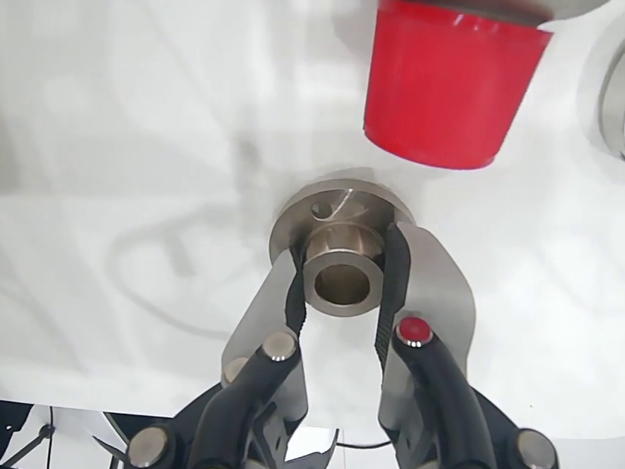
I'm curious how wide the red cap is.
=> 1.2 inches
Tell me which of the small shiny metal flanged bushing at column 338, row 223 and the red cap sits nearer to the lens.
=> the red cap
